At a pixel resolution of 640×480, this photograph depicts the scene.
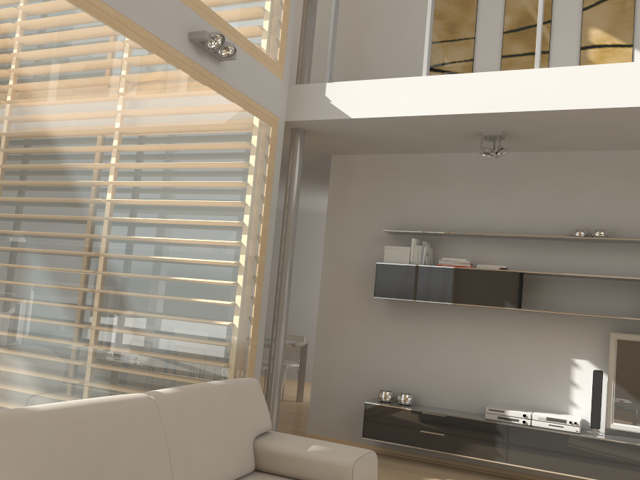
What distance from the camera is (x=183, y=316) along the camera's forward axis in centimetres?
400

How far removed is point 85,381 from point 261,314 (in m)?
1.83

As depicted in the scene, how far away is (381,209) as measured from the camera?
19.3 ft

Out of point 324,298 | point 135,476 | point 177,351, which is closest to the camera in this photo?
point 135,476

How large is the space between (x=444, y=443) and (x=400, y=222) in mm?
1949

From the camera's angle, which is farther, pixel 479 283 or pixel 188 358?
pixel 479 283

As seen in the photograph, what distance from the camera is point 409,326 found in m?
5.62

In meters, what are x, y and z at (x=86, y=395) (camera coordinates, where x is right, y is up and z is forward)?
(-1.21, -0.81, 3.27)

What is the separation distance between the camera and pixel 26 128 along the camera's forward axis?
9.43 ft

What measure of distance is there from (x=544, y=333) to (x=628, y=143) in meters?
1.63

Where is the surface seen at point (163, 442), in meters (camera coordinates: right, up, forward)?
(-0.61, -0.79, 2.45)

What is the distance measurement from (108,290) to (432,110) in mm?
2622

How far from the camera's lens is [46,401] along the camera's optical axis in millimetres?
3032

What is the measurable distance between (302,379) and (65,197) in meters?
5.42

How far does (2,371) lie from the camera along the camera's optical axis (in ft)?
9.19

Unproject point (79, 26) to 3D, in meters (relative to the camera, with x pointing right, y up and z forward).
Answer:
(-1.18, 1.05, 3.14)

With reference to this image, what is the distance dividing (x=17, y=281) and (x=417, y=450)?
3.79m

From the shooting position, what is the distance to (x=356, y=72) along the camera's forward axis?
6.16 metres

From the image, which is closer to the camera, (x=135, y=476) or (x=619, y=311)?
(x=135, y=476)

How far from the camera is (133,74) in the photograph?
3.50 m

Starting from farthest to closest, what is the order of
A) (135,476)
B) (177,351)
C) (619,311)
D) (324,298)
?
1. (324,298)
2. (619,311)
3. (177,351)
4. (135,476)

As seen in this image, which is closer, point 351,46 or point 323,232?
point 351,46

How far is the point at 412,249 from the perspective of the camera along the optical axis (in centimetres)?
544
